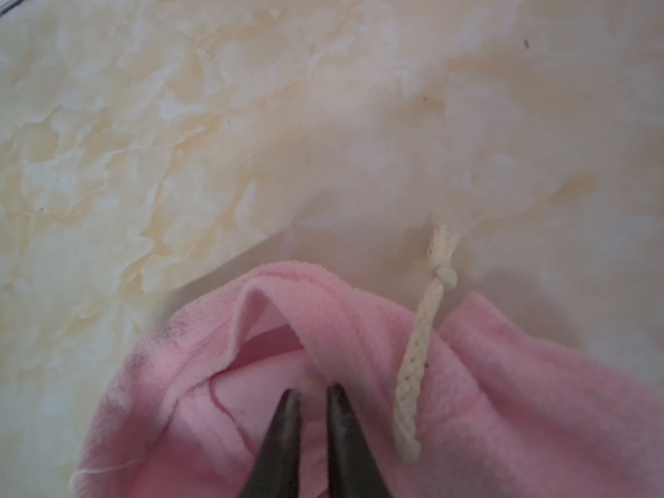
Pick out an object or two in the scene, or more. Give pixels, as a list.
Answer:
- cream drawstring cord (420, 361)

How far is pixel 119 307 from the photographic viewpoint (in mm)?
141

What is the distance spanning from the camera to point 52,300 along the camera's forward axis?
149mm

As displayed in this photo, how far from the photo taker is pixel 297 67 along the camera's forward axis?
0.449ft

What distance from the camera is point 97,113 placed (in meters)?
0.16

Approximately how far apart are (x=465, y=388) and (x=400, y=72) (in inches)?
4.42

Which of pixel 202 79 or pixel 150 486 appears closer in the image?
pixel 150 486

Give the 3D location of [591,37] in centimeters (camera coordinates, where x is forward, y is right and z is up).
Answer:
(11.5, 9.5, 7.3)

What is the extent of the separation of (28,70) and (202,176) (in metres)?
0.15

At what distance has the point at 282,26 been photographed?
0.14 meters

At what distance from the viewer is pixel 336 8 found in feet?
0.45

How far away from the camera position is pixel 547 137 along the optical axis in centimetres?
11.5

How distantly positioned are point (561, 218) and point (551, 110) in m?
0.04

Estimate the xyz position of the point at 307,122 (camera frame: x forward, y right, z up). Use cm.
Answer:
(13.3, -1.1, 5.3)

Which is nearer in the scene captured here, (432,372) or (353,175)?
(432,372)

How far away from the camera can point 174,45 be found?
152 millimetres

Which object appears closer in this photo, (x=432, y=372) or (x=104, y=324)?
(x=432, y=372)

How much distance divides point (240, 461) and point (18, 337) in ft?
0.45
